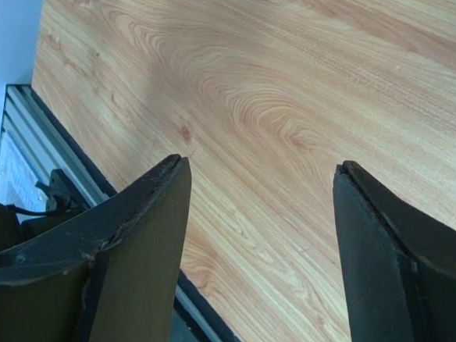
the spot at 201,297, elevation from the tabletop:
0.0 cm
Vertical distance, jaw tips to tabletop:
14.9 cm
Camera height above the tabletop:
25.1 cm
